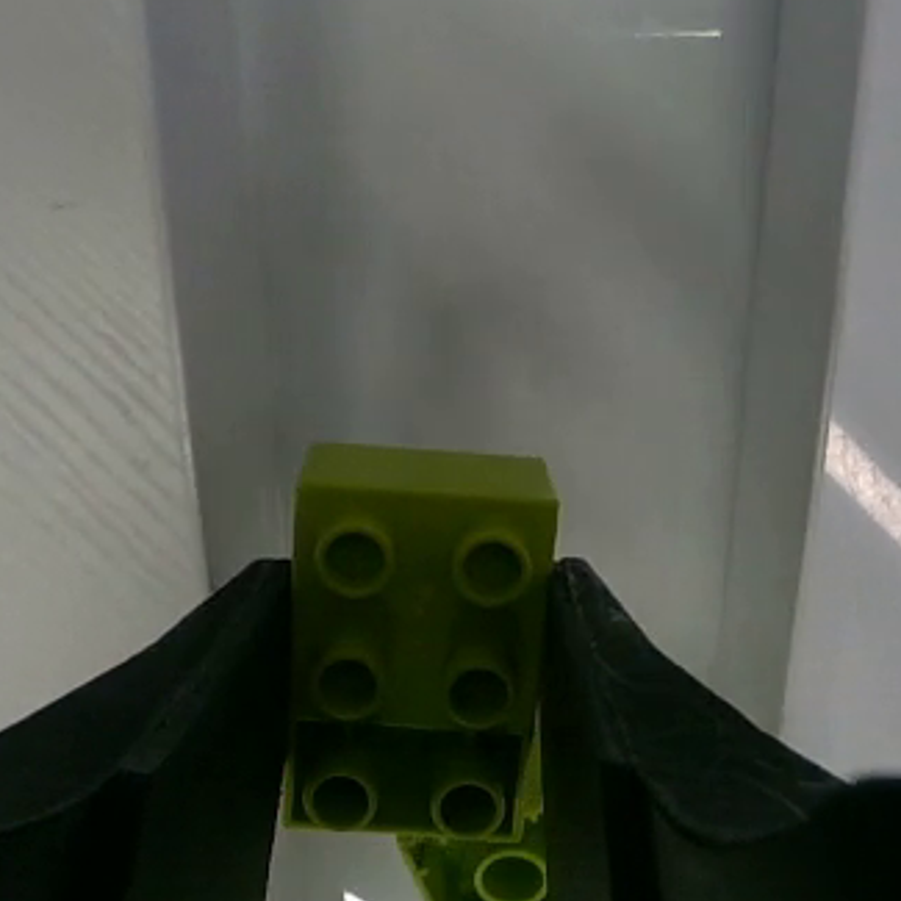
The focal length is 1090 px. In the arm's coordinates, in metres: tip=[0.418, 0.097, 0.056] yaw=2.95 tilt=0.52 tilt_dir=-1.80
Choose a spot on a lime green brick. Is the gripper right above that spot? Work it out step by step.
Lime green brick: pixel (422, 553)
Where the gripper would land: (406, 583)
Error right in the picture ~ 0.002 m
Error up in the picture ~ 0.012 m
Picture right, in the arm's axes = (cos(yaw), sin(yaw)) = (cos(2.95), sin(2.95)) = (-0.982, 0.190)
Picture up, in the arm's axes = (-sin(yaw), cos(yaw)) = (-0.190, -0.982)
Move = error right * picture right + error up * picture up = 0.002 * (-0.982, 0.190) + 0.012 * (-0.190, -0.982) = (-0.004, -0.011) m
Target = tip + move = (0.418, 0.097) + (-0.004, -0.011) = (0.414, 0.086) m
Distance to move = sqrt((-0.004)**2 + (-0.011)**2) = 0.012 m
Lined up (within 0.02 m)? 0.012 < 0.02, so yes
